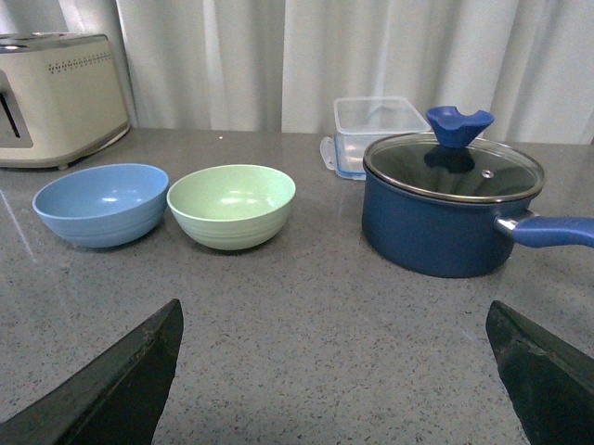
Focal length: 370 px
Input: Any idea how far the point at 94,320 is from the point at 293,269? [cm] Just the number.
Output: 17.7
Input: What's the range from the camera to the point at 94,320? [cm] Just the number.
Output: 30.3
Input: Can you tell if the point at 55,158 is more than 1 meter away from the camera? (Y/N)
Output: N
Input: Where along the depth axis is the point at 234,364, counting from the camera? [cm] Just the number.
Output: 26.3
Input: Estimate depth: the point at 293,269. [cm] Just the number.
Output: 35.9
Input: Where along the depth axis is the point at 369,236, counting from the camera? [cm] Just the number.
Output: 38.8
